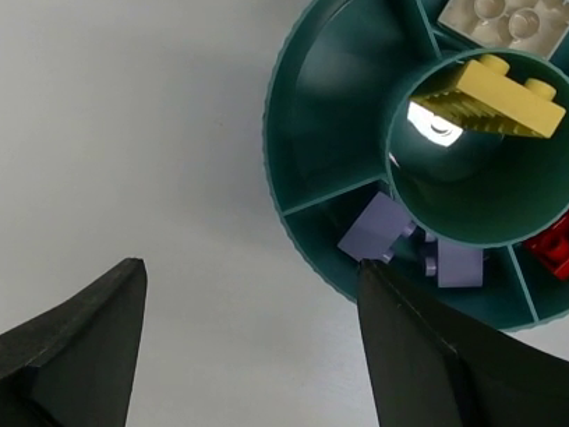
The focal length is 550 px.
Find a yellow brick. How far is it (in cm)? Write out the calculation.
Position in the image: (480, 99)
Opposite edges: (452, 78), (553, 132)
Size in the image = √((553 − 452)² + (132 − 78)²) = 115 px
Actual size ≈ 3.3 cm
Depth = focal length × actual size / size in the image = 550 × 3.3 / 115 = 15.8 cm
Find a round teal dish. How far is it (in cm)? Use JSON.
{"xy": [340, 138], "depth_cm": 27.0}
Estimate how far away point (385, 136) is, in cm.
17.8
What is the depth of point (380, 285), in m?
0.125
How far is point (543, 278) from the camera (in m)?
0.218
